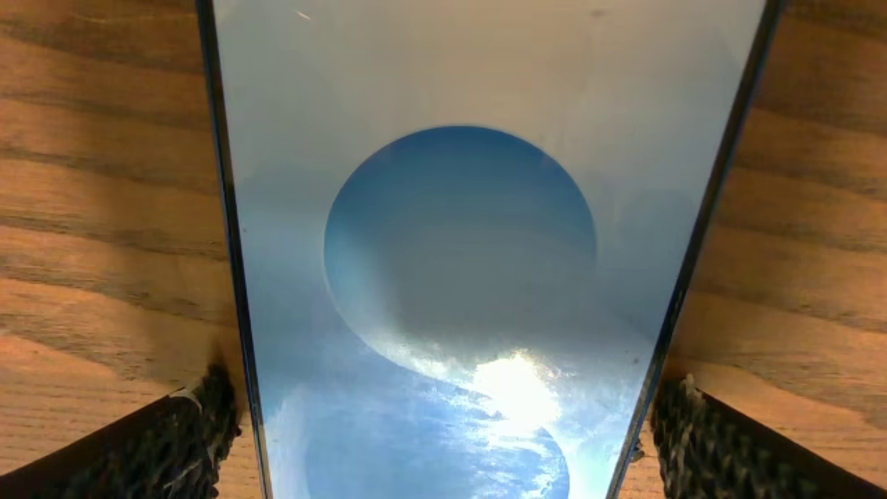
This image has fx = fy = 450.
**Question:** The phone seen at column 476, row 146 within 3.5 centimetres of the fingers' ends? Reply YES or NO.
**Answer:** NO.

